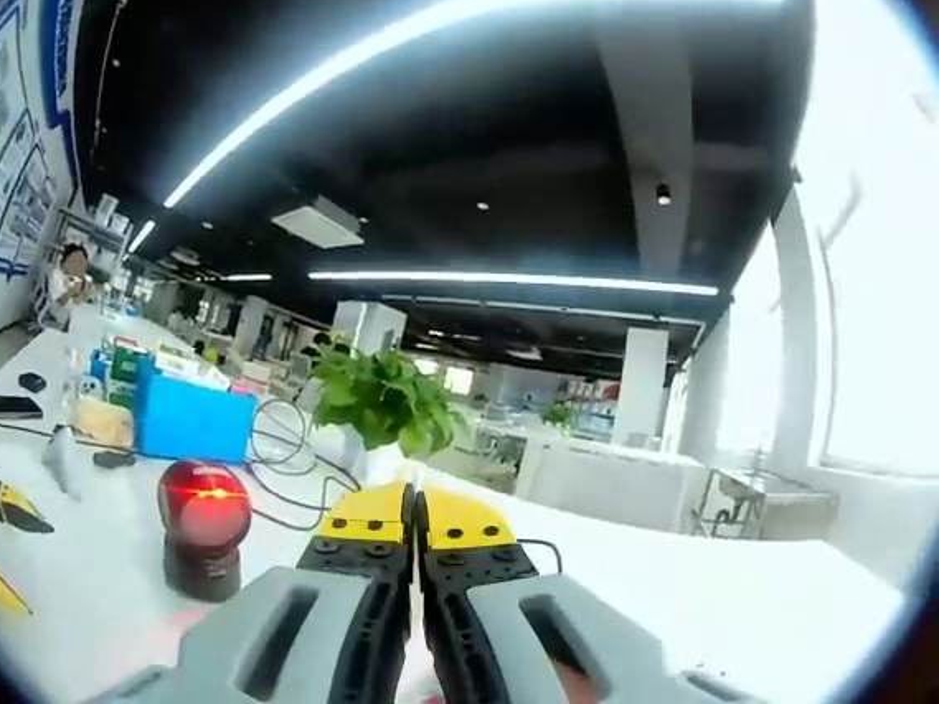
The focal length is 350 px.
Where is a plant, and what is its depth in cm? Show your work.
Location: (386, 403)
Opposite edges: (319, 387), (462, 414)
Apparent size = √((462 - 319)² + (414 - 387)²) = 146 px
Actual size ≈ 31.6 cm
Depth = focal length · actual size / apparent size = 350 · 31.6 / 146 = 75.8 cm
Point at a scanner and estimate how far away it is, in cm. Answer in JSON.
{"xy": [205, 528], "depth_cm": 21.3}
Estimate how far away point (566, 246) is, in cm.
330.5
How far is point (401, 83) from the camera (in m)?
1.96
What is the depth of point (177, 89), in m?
2.02
